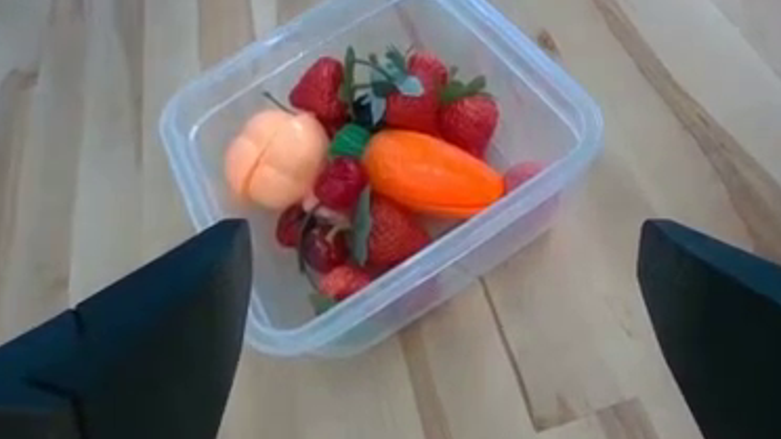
Let me check the distance from the orange carrot at pixel (431, 169) to the round peach fruit at pixel (273, 152).
(A) 0.08m
(B) 0.04m
A
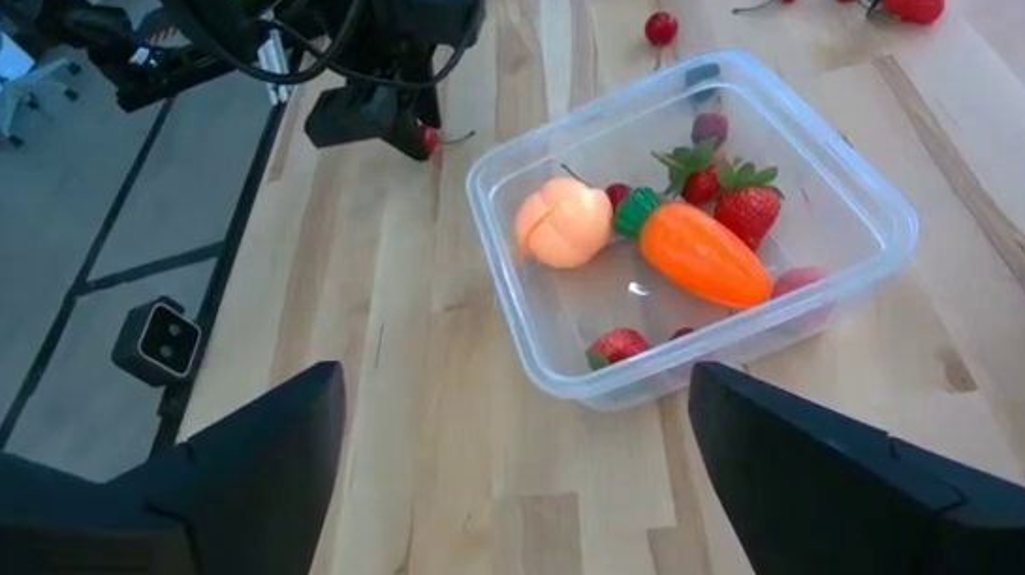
Let me check the distance from the carrot at pixel (702, 254) to the peach-orange fruit at pixel (565, 224).
(A) 0.73m
(B) 0.07m
(C) 0.16m
(D) 0.34m
B
